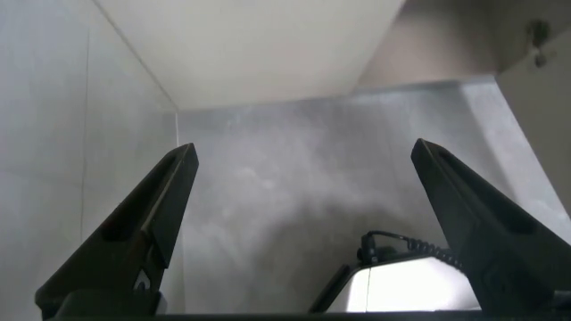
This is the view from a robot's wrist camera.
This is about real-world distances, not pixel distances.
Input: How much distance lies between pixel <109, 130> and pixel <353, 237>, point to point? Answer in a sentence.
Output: It comes to 0.572 m.
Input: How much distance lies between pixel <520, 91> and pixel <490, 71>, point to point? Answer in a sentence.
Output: It comes to 0.081 m.
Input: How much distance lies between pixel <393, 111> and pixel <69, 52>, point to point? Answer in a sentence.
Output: It comes to 0.724 m.
